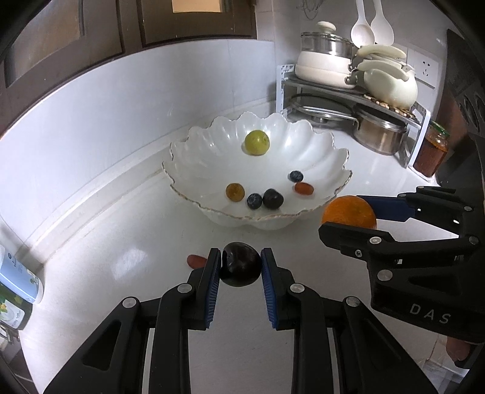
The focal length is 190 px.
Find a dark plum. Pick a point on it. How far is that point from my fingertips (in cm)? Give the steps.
Where the fingertips would meet: at (240, 253), depth ≈ 13.1 cm
Dark plum: at (241, 265), depth ≈ 10.6 cm
Ahead = object depth - fingertip depth = 10.6 - 13.1 = -2.5 cm
Right of the fingertips ≈ 0.1 cm
Down from the fingertips ≈ 0.0 cm
Distance = sqrt(ahead^2 + right^2 + down^2) = sqrt((-2.5)^2 + 0.1^2 + 0.0^2) = 2.5 cm
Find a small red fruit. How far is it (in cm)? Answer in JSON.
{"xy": [304, 188], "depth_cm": 26.7}
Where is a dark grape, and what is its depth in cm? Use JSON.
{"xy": [272, 198], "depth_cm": 24.5}
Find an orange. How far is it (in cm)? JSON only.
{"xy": [349, 213], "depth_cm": 11.4}
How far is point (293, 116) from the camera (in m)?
0.52
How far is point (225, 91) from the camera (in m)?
0.39
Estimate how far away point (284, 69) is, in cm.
38.2
